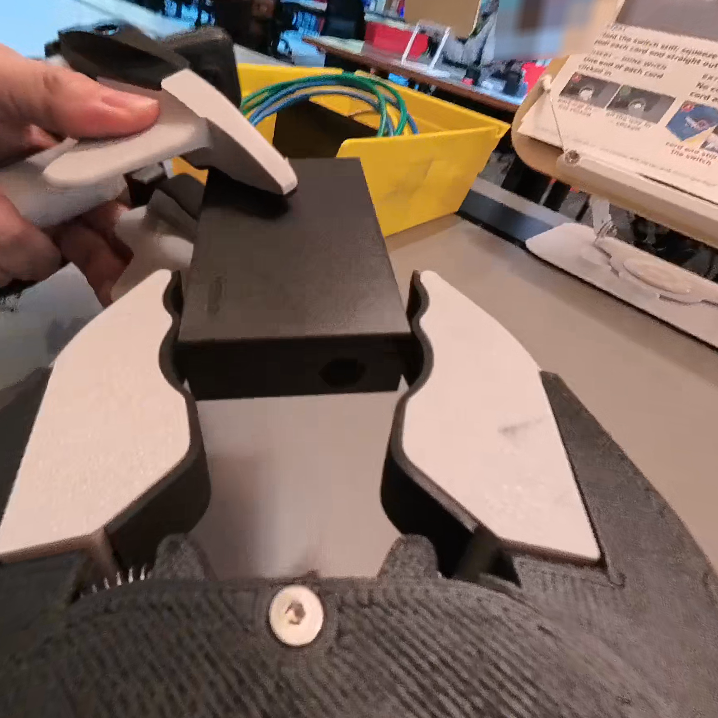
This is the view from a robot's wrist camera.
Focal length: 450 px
lens-to-grey table at (631,432) distance: 30.8 cm
lens-to-yellow bin at (416,170) distance: 37.3 cm
lens-to-spot at pixel (347,441) distance: 23.3 cm
lens-to-black switch at (282,274) distance: 11.0 cm
lens-to-spot at pixel (131,559) distance: 6.7 cm
lens-to-spot at pixel (161,244) distance: 16.6 cm
nearer the camera, the spot at pixel (240,533) or the spot at pixel (444,654): the spot at pixel (444,654)
